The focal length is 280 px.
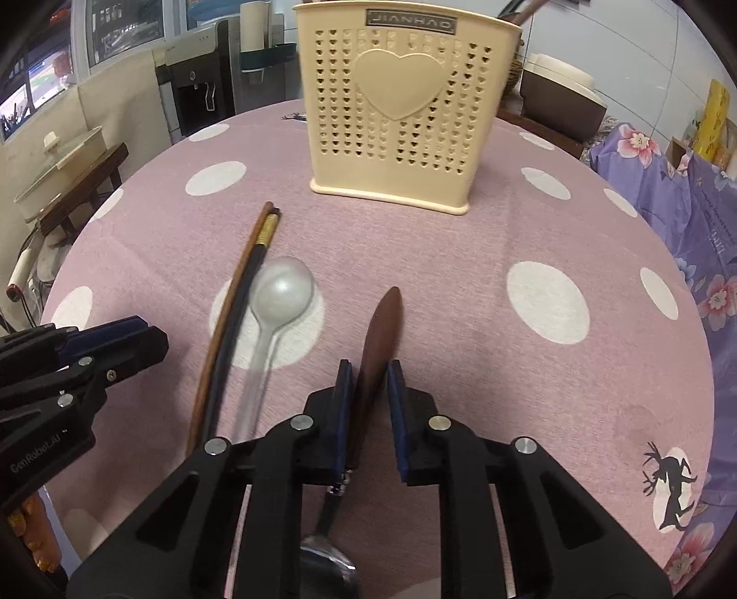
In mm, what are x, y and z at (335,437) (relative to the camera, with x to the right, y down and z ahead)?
(-10, 41, 76)

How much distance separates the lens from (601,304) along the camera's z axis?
166mm

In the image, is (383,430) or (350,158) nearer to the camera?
(383,430)

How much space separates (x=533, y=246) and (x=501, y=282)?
61mm

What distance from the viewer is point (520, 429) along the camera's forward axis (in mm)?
115

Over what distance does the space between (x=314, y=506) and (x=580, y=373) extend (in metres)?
0.161

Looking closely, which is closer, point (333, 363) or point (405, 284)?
point (333, 363)

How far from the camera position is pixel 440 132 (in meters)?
0.165

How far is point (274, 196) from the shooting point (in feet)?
0.723

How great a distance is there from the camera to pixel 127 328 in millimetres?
109

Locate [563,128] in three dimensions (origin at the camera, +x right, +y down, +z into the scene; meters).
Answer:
(0.470, -0.408, 0.473)

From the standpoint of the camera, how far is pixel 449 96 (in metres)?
0.142

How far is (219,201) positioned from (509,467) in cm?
27.1

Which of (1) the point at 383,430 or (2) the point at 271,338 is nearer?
(1) the point at 383,430

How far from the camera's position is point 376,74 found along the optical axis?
0.452 ft

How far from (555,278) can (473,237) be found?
0.071 m

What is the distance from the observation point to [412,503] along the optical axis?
0.096m

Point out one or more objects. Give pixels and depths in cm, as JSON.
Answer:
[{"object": "metal-bowled spoon", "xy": [380, 323], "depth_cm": 14.3}, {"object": "round pink dotted worktop", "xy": [461, 240], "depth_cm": 19.5}, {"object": "cream utensil holder", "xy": [395, 110], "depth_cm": 15.7}]
